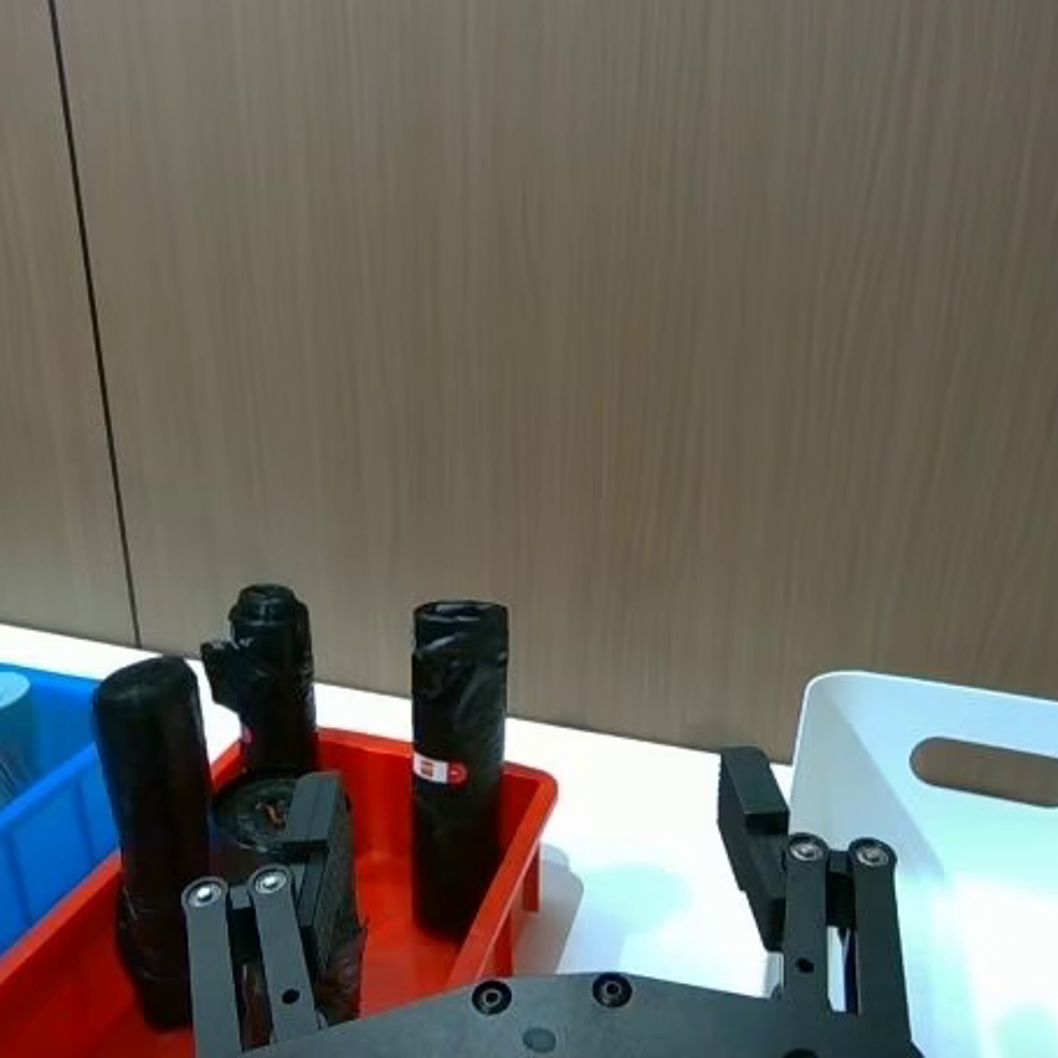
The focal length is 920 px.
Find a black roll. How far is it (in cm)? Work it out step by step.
Pixel: (461, 640)
Edge pixels: (460, 603), (460, 935)
Span in pixels = 935 - 603 = 332 px
Physical span ≈ 16.5 cm
Depth = focal length * physical span / span in pixels = 920 * 16.5 / 332 = 45.7 cm
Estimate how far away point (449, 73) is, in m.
0.538
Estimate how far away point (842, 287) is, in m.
0.505
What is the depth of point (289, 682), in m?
0.454
